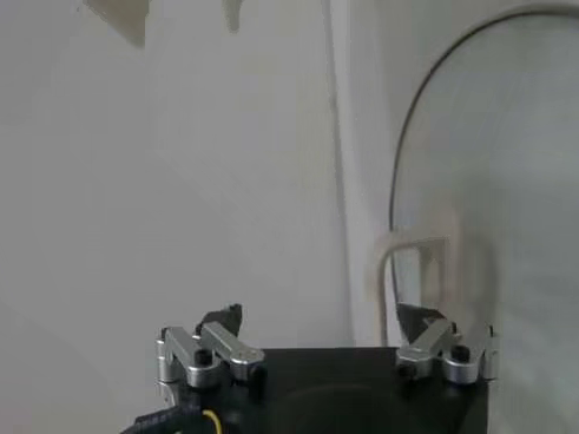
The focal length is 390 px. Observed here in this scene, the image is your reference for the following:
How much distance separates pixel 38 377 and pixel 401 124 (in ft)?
1.989

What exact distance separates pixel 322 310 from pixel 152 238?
0.268 m

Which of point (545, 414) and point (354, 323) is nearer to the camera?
point (545, 414)

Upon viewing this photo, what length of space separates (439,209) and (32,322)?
0.569 m

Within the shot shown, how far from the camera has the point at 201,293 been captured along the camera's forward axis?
0.564 metres

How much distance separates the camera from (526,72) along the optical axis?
167 millimetres

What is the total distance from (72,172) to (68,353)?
26.1 cm

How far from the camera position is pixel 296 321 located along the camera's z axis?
1.912 feet

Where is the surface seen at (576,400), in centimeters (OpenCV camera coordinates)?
(12.2, 7.8, 15.9)

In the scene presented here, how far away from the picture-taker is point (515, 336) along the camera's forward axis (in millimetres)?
192

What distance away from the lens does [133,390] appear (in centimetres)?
58.1

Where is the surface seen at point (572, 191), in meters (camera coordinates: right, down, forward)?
(0.113, -0.010, 0.150)

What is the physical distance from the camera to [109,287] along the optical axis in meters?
0.551

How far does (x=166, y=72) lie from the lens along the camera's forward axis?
50.9cm

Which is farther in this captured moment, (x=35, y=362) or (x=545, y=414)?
(x=35, y=362)

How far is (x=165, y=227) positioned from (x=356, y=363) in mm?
431

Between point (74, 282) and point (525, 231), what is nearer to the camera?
point (525, 231)

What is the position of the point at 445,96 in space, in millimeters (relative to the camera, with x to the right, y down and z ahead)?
(97, -75, 239)

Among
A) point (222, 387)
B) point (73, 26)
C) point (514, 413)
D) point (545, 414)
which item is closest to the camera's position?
point (222, 387)

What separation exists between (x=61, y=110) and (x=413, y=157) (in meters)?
0.451

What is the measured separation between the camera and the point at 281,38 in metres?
0.514

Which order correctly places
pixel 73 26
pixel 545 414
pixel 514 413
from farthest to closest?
pixel 73 26
pixel 514 413
pixel 545 414

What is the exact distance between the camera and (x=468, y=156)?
0.220m
